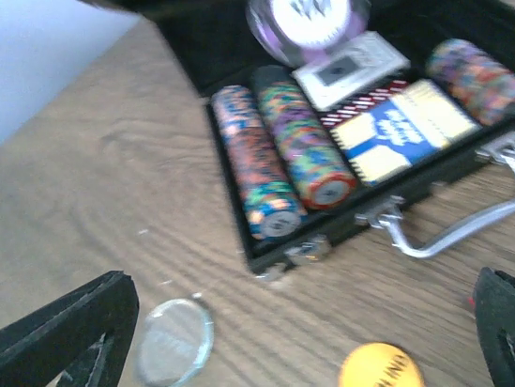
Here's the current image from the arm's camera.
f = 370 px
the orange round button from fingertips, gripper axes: right by 45 millimeters; down by 131 millimeters; forward by 76 millimeters
